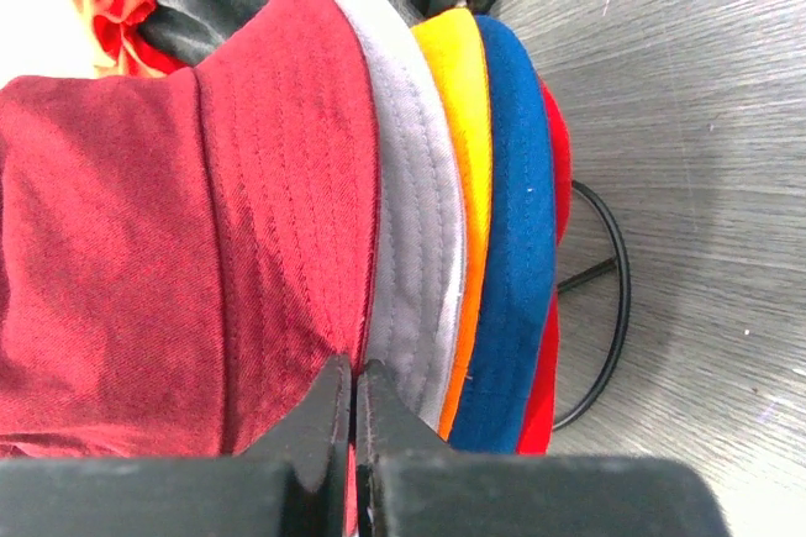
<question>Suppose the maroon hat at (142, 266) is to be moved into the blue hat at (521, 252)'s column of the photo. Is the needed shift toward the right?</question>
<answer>yes</answer>
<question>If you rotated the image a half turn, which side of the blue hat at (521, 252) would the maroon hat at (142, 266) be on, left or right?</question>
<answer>right</answer>
